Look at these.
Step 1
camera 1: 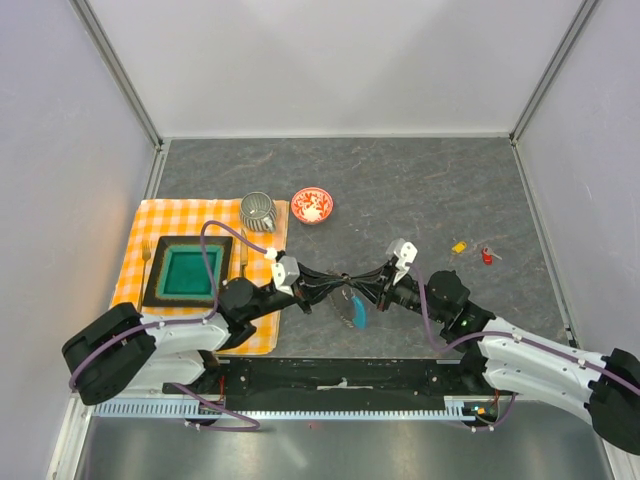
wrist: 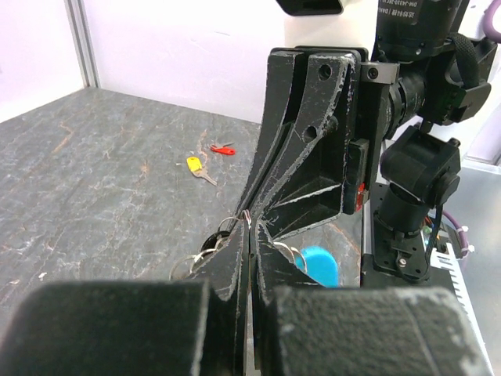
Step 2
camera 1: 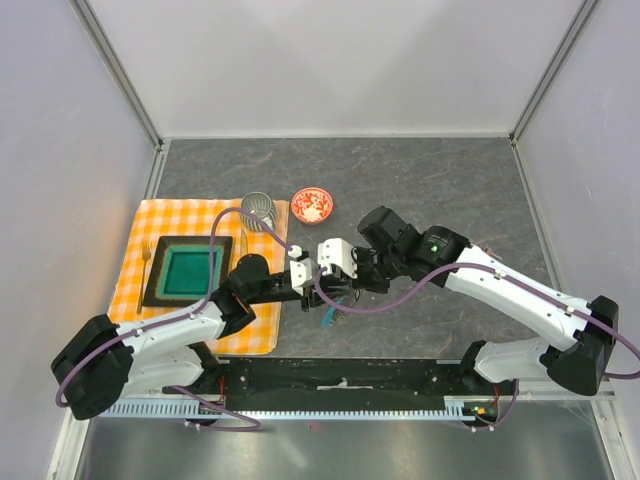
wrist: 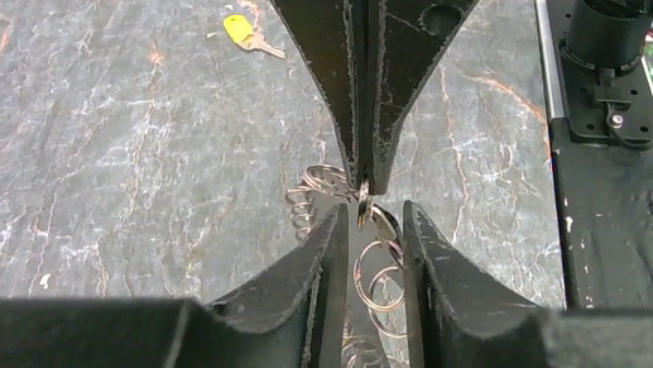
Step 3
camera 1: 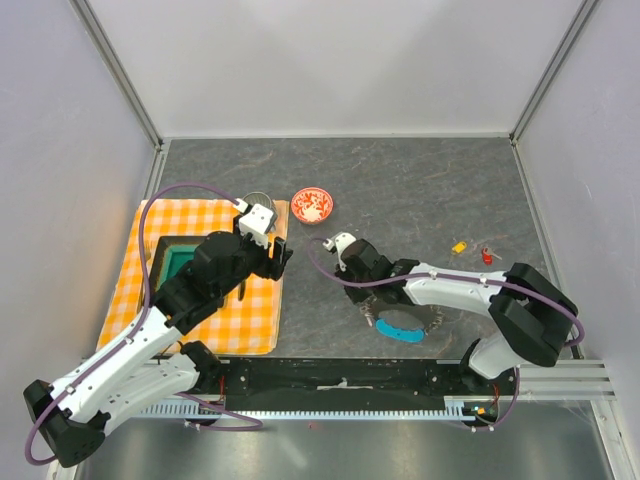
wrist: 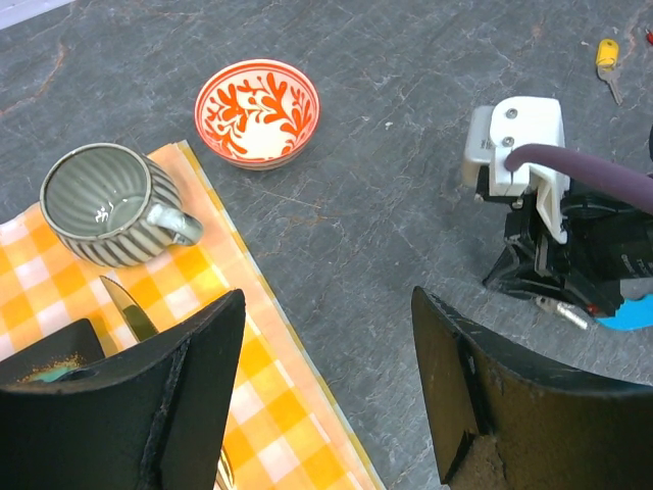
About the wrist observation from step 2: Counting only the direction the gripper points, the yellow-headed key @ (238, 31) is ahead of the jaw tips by 33 centimeters.
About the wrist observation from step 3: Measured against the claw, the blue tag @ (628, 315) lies right.
